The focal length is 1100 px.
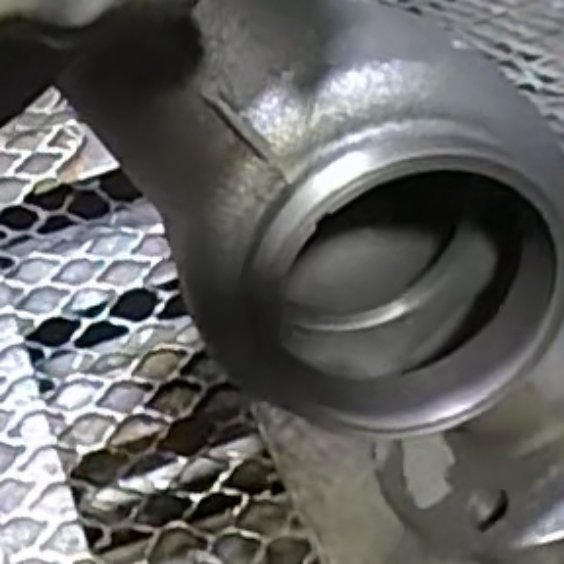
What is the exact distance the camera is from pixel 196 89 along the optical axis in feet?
1.071

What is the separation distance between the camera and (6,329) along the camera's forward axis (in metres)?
0.543

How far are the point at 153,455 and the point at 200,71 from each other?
0.241 m

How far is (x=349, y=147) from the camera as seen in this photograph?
325mm

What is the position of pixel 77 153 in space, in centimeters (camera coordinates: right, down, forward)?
(-11.6, -7.3, 61.2)

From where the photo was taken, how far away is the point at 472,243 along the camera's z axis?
406mm

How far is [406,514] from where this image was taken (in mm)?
461

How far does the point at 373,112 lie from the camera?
328 millimetres

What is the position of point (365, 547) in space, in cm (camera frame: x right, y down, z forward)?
(3.5, 11.4, 47.7)

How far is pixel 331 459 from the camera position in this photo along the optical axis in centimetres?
50.0

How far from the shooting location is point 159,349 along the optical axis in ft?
1.783

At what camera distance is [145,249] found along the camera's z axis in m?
0.572

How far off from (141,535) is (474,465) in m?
0.152

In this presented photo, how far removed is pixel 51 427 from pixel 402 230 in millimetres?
190

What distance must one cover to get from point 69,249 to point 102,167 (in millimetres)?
64

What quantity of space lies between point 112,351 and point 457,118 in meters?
0.270

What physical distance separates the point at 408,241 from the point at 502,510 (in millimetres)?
116

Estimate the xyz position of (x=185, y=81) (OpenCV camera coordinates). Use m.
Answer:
(-0.029, -0.060, 0.326)
